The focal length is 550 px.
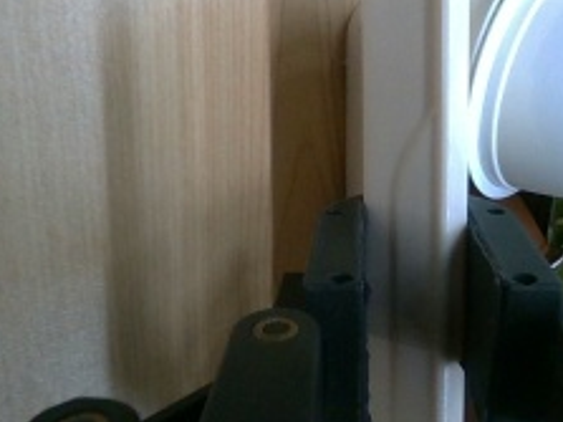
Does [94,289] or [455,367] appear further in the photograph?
[94,289]

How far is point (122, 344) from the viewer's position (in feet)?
0.366

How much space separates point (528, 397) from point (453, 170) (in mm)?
33

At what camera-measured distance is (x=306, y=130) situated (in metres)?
0.143

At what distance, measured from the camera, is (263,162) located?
5.26 inches

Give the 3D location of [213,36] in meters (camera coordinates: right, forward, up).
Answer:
(-0.014, 0.122, 0.038)

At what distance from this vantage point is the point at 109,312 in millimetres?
109

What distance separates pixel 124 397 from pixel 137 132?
0.171 feet

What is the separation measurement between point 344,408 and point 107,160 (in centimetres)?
6.4

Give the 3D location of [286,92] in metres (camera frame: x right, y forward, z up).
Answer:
(0.002, 0.137, 0.029)

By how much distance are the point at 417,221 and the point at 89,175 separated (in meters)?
0.061

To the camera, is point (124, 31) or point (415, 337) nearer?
point (415, 337)

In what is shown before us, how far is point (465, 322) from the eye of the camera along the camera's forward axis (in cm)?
8.1

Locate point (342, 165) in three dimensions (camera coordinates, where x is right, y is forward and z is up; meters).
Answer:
(0.017, 0.151, 0.013)

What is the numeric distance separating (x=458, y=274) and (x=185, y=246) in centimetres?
6.1

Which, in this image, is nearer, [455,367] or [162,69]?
[455,367]

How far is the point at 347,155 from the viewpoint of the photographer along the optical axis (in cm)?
15.2

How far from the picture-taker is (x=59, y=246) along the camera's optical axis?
10.2 cm

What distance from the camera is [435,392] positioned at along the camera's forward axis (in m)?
0.081

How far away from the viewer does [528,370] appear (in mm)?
69
